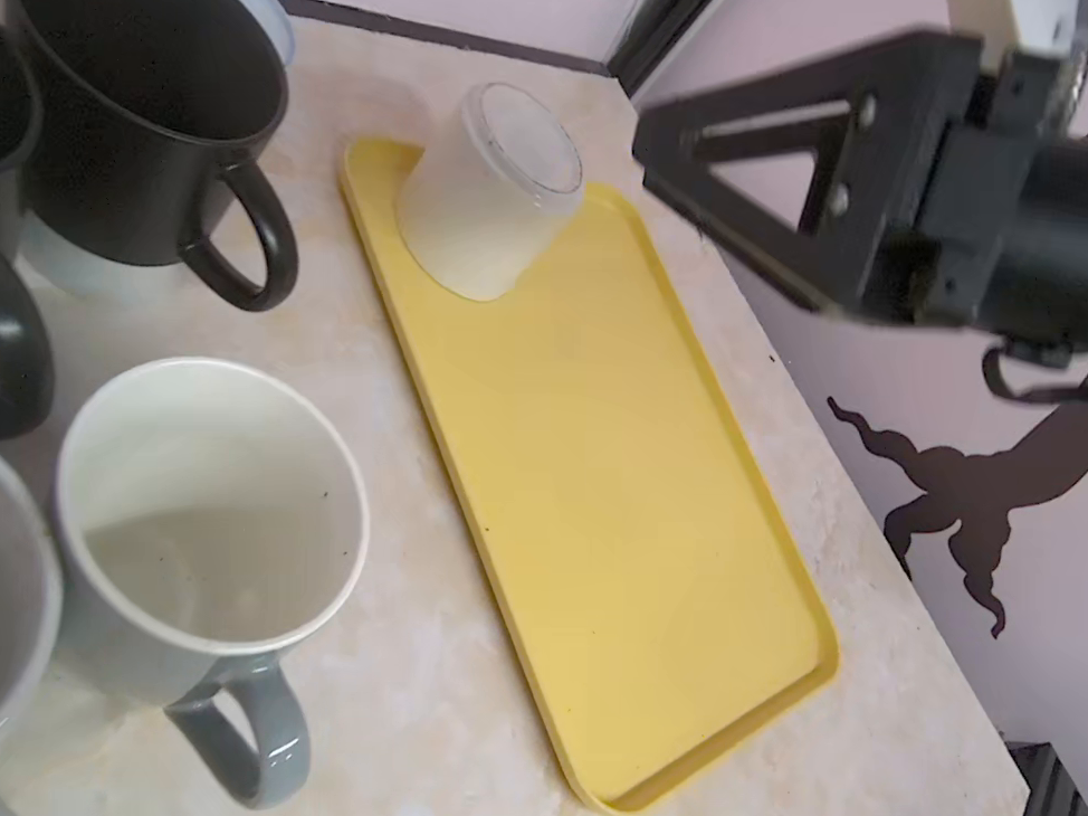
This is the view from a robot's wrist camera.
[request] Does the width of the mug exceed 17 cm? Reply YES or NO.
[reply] NO.
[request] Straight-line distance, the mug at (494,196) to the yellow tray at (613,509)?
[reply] 17.9 cm.
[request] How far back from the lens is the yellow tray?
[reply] 45.3 cm.
